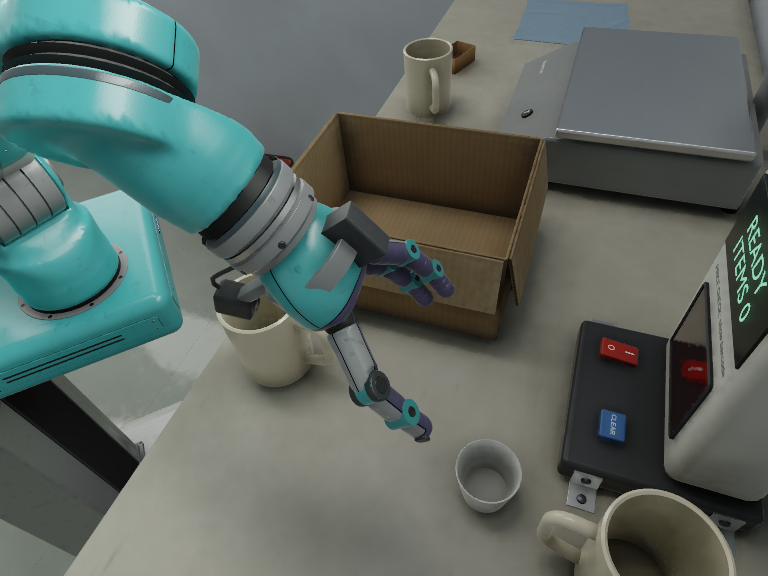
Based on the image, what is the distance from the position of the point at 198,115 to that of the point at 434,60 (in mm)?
680

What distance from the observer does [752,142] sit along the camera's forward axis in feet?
2.011

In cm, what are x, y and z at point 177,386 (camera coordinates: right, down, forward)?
(-65.9, 31.4, 163.9)

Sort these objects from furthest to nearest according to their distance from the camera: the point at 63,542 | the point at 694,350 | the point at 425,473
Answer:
the point at 63,542 → the point at 425,473 → the point at 694,350

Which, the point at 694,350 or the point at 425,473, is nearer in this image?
the point at 694,350

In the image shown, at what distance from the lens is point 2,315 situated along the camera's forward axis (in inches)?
27.06

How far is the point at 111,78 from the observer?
194 mm

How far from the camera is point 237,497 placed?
0.487 meters

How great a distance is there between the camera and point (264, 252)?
25.0 centimetres

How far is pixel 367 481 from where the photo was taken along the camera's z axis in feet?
1.598

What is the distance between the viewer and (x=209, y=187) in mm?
228

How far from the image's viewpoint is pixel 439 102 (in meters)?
0.876

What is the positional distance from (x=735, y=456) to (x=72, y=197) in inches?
104.71

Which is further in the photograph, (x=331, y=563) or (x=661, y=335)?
(x=661, y=335)

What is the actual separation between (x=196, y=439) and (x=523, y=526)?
32.9cm

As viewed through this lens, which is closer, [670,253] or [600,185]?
[670,253]

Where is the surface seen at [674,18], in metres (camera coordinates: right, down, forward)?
(0.610, -0.566, 1.080)

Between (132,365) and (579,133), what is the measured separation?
1.578m

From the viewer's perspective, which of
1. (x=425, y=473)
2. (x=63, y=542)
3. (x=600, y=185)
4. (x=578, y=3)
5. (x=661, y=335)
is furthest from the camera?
(x=578, y=3)

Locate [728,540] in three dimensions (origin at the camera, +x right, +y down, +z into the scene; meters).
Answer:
(0.287, 0.211, 0.429)

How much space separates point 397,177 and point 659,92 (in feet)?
1.229

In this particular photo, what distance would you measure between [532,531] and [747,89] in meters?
0.684

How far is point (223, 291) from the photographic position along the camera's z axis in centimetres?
32.8
